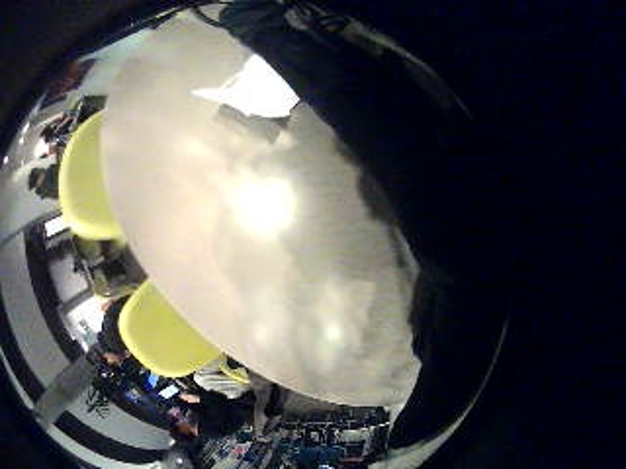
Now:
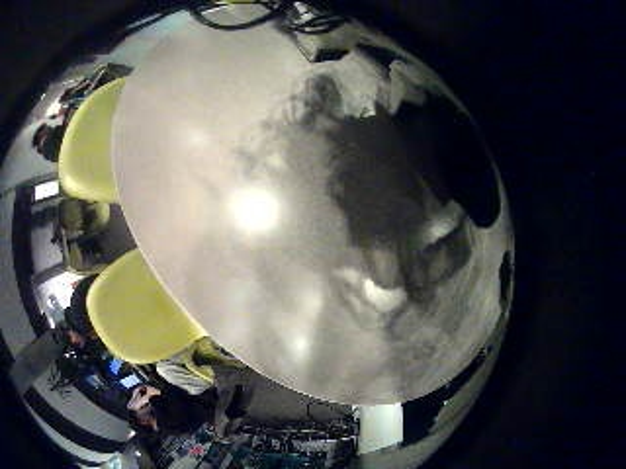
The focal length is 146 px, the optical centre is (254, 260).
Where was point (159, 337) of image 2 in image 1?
[193, 348]
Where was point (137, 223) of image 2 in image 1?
[152, 270]
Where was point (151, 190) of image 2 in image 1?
[156, 241]
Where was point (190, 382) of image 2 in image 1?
[228, 386]
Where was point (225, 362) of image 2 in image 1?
hidden
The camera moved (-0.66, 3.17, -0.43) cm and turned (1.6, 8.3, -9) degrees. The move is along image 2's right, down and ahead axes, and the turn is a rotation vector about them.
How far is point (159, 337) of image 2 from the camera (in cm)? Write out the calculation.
In image 1: (193, 348)
Lens distortion: too large to triangulate
Estimated depth ≈ 50.5 cm
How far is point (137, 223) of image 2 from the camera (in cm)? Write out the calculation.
In image 1: (152, 270)
Lens distortion: too large to triangulate
Estimated depth ≈ 11.7 cm
